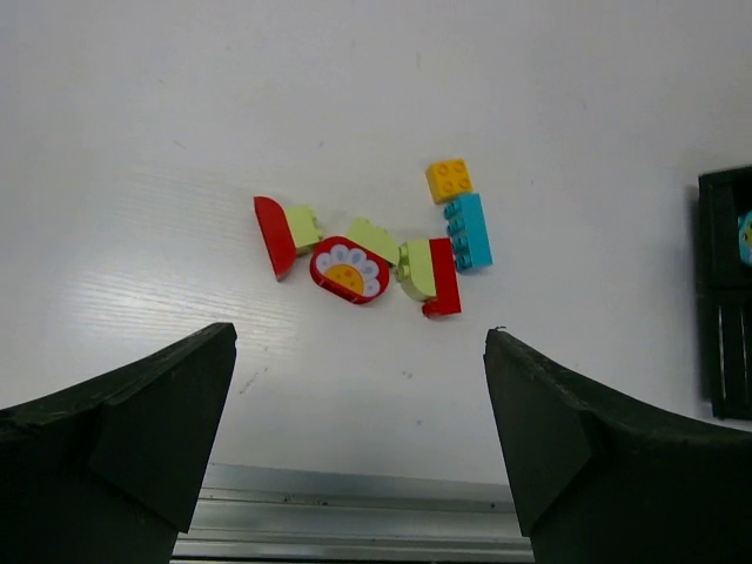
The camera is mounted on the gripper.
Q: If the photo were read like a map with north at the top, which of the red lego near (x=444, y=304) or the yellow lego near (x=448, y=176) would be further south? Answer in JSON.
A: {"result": "the red lego"}
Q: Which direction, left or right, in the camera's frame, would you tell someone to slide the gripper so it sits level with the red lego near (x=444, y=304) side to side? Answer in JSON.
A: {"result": "right"}
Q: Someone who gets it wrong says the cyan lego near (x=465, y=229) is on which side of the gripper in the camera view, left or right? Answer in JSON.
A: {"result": "left"}
